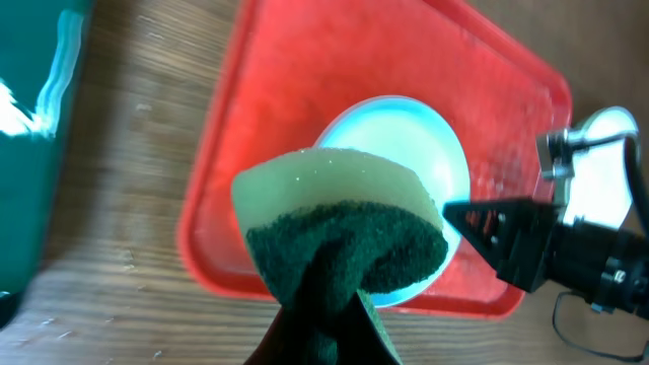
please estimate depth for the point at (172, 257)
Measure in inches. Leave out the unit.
9.2

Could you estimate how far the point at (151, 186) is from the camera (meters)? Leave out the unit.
0.223

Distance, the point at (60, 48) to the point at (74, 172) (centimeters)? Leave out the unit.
7.4

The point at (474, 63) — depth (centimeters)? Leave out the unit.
34.1

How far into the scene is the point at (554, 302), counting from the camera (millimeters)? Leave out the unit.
462

